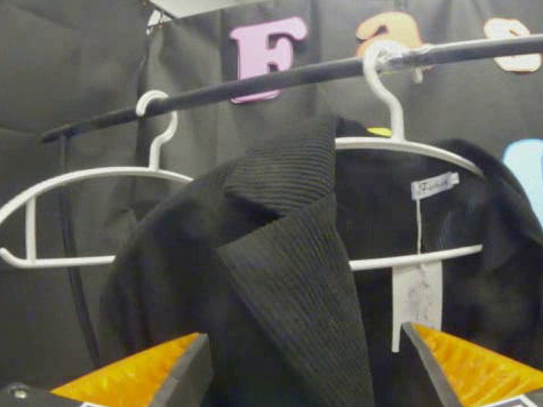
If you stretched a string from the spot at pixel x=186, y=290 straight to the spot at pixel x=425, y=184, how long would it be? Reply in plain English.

That's roughly 22.4 centimeters.

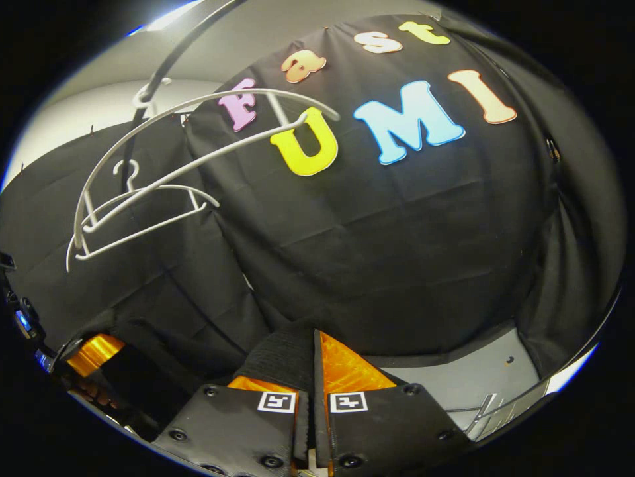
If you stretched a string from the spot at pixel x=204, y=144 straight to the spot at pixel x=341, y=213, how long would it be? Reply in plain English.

That's roughly 89.2 centimeters.

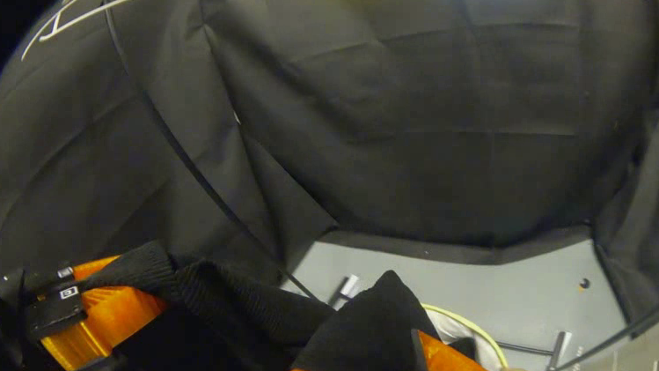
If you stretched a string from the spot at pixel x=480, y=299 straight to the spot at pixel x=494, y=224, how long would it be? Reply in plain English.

That's roughly 33.1 centimeters.

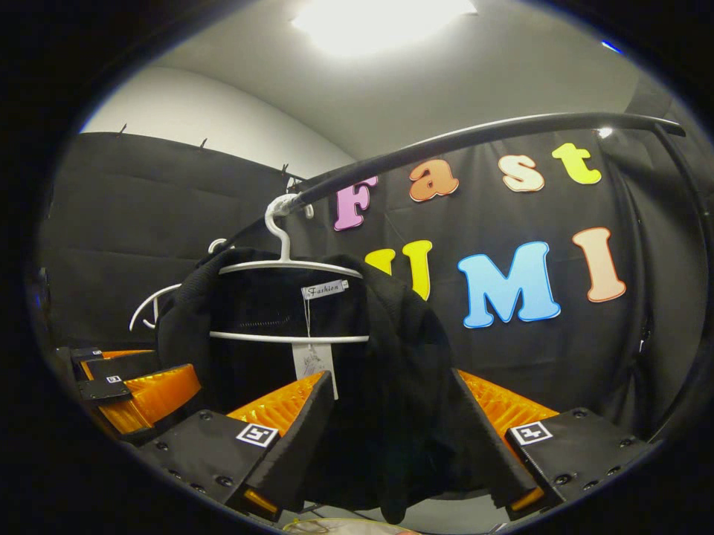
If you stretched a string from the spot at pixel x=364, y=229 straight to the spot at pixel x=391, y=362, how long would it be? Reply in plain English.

That's roughly 87.3 centimeters.

